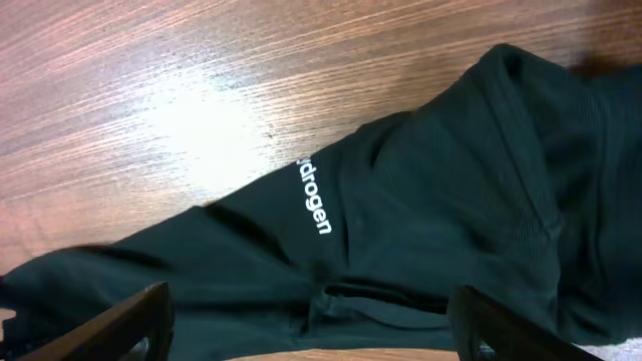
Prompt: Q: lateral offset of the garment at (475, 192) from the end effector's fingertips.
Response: 0.08 meters right

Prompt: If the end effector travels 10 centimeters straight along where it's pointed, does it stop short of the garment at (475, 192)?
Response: no

